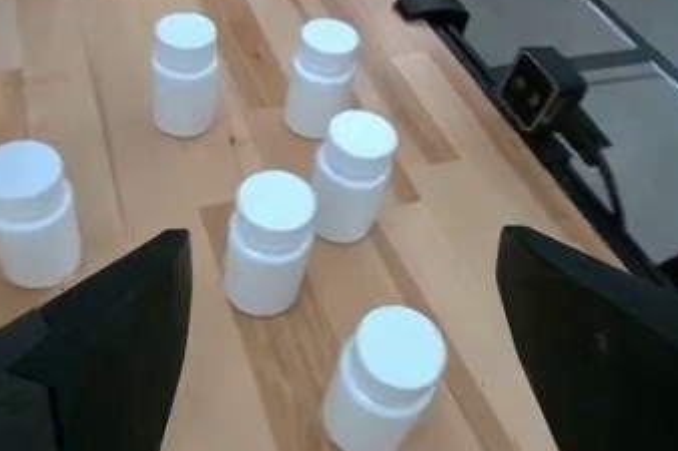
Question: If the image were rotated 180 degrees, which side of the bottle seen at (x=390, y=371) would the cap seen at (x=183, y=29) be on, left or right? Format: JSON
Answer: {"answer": "right"}

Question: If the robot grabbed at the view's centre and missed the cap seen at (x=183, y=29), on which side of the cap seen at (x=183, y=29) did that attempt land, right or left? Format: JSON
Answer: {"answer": "right"}

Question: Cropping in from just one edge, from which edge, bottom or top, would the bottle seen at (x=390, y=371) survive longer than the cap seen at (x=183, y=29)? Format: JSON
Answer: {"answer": "top"}

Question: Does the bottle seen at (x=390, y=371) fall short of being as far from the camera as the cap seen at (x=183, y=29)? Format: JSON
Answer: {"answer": "yes"}

